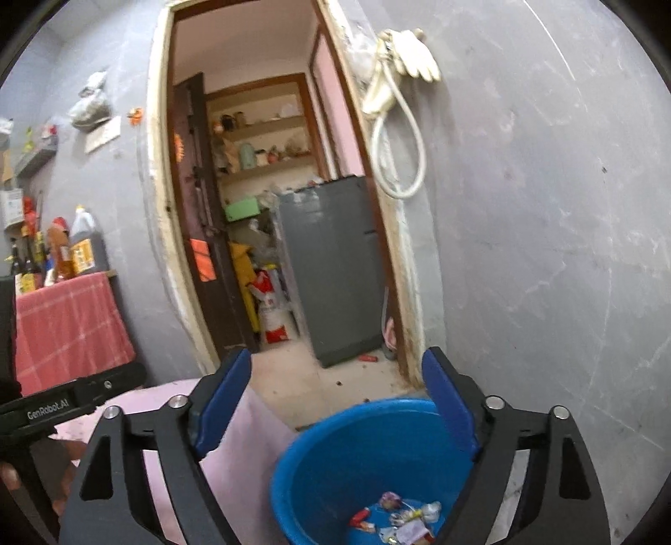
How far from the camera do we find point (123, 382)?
4.53 inches

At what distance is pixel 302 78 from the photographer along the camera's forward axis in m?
1.692

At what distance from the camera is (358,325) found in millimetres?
1235

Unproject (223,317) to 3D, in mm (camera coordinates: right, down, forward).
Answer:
(-684, 236, 1501)

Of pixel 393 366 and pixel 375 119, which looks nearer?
pixel 375 119

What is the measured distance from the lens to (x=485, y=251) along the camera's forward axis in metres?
0.579

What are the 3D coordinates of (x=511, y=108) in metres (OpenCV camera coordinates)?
(0.360, -0.347, 0.339)

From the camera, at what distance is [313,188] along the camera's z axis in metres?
1.083

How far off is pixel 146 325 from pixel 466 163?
1058mm

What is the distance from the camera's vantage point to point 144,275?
65.6 cm

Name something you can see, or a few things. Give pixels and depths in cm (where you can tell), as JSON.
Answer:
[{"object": "doorway", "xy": [268, 210]}, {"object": "blue plastic bucket", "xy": [335, 461], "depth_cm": 31.7}, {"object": "red-cloth-covered shelf", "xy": [63, 327]}, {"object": "grey fridge", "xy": [335, 268], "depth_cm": 116.2}, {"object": "hose", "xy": [398, 159], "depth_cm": 75.0}]

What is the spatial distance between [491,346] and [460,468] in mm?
459

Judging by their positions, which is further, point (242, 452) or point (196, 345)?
point (196, 345)

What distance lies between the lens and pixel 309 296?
3.784ft

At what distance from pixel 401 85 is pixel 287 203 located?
2.181 ft

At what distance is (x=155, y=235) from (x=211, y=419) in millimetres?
791

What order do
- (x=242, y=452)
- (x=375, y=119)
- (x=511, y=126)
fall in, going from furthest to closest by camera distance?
1. (x=375, y=119)
2. (x=511, y=126)
3. (x=242, y=452)

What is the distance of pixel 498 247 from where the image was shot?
526 millimetres
